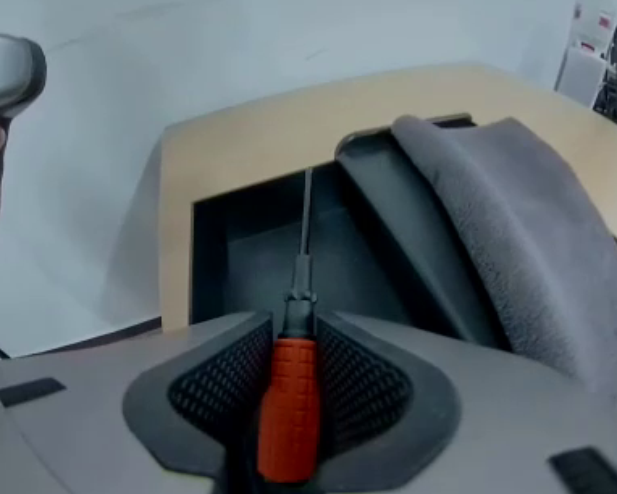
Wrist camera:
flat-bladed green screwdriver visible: NO
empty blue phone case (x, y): no empty blue phone case in view
viewer distance to the screwdriver seen at column 289, row 394: 11.0 centimetres
